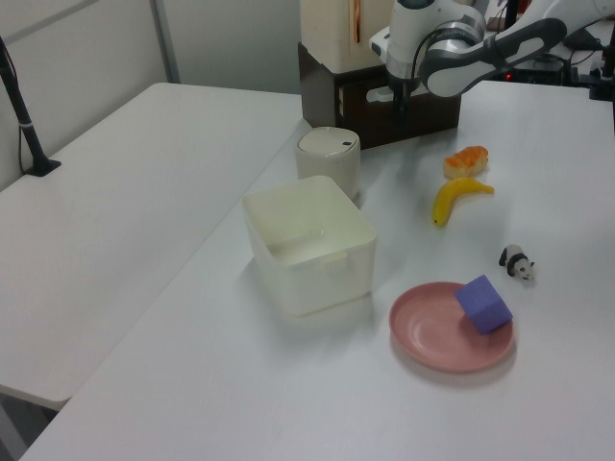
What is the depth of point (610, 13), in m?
0.920
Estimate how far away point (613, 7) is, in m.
0.900
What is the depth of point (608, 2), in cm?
89.4
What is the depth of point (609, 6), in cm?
89.9
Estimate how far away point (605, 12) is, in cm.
91.3
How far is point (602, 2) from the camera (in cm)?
89.6
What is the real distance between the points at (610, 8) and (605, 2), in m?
0.015
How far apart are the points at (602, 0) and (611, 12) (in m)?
0.035
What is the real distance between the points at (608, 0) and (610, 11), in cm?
2.5
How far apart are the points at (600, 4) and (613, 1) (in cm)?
1.8
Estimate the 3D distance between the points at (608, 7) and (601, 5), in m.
0.012
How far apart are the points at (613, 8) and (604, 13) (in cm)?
1.7
